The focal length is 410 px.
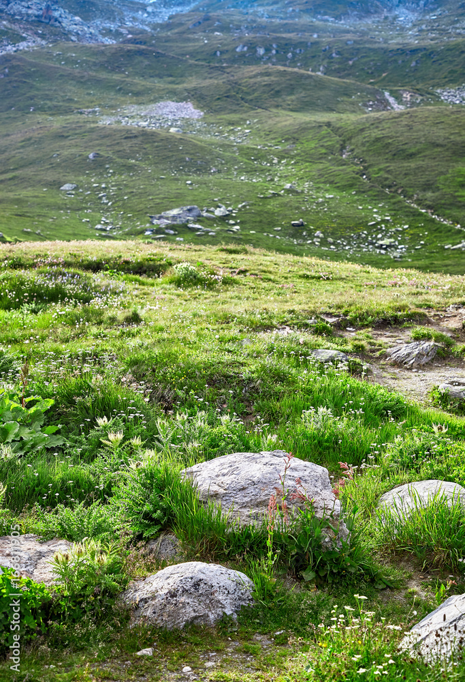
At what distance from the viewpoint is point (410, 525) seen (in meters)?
4.32

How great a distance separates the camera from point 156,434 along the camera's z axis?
6699mm

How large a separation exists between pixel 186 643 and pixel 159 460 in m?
2.17

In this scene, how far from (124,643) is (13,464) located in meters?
2.98

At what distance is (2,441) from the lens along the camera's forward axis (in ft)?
18.3

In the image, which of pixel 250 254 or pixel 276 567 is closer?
pixel 276 567

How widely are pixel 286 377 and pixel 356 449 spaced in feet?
8.57

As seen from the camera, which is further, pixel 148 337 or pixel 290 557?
pixel 148 337

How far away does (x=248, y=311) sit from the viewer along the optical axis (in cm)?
1337

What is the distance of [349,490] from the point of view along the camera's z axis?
5.18m

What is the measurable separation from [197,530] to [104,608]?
1.07 metres

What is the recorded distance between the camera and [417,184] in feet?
249

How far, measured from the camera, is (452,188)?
7356 centimetres

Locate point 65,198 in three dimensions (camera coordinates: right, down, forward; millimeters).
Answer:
(-28459, -24335, 70000)

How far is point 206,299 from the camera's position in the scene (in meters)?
15.1

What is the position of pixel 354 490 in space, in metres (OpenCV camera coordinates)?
(1.53, 1.86, 5.14)

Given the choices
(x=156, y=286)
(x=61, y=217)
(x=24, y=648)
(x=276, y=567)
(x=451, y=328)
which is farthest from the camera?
(x=61, y=217)

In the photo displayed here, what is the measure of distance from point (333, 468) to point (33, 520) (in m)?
3.98

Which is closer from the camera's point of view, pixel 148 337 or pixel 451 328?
pixel 148 337

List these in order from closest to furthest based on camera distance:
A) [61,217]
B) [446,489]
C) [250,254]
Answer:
[446,489] < [250,254] < [61,217]

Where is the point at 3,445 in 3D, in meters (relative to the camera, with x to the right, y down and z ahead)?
(-3.02, 1.37, 5.42)

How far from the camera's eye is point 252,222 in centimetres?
6097

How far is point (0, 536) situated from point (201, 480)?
209cm
